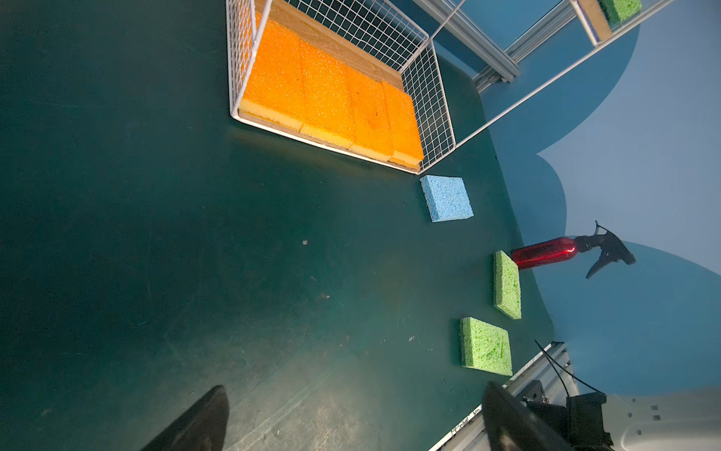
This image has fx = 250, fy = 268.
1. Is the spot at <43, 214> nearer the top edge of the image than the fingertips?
yes
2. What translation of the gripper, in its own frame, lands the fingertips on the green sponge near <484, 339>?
right: 21 cm, down: 21 cm and forward: 24 cm
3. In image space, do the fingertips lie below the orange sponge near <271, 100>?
yes
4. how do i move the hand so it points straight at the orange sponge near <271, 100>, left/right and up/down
left: 8 cm and up: 10 cm
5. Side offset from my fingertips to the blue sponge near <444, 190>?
right: 17 cm
